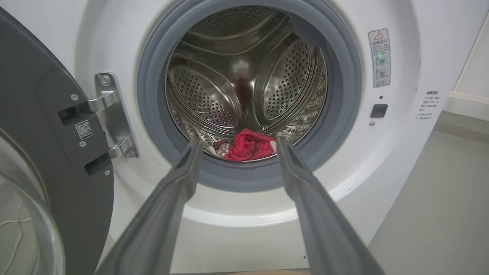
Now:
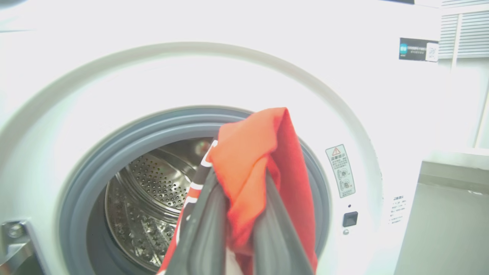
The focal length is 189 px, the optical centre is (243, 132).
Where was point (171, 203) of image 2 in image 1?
[209, 118]
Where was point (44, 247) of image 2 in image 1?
[126, 99]
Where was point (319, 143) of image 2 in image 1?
[363, 23]
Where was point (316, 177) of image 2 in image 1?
[354, 60]
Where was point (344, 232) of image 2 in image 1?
[370, 123]
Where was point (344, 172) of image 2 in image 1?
[382, 60]
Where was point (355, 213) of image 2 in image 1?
[385, 105]
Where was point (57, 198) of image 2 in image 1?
[136, 55]
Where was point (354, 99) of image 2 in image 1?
out of view
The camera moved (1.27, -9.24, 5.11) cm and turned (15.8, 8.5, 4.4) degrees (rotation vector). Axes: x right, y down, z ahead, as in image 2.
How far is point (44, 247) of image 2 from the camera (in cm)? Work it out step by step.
Same point in image 1: (126, 99)
Lens distortion: too large to triangulate
Depth by eye ≈ 20.0 cm
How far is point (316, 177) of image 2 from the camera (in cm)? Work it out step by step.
Same point in image 1: (354, 60)
Lens distortion: small
With the camera's turn undone = (354, 60) rotated by (-15.8, -8.5, -4.4) degrees = (310, 112)
Shift in y = 112 - 177 = -65 px
Pixels from centre = 112 - 132 = -20 px
Depth = (focal length × move down - pixels from centre × move ahead) / shift = (189 × (-9.24) - (-20) × 5.11) / (-65) = (-1746.36 - (-102.2)) / (-65) = -1644.16 / (-65) = 25.3 cm
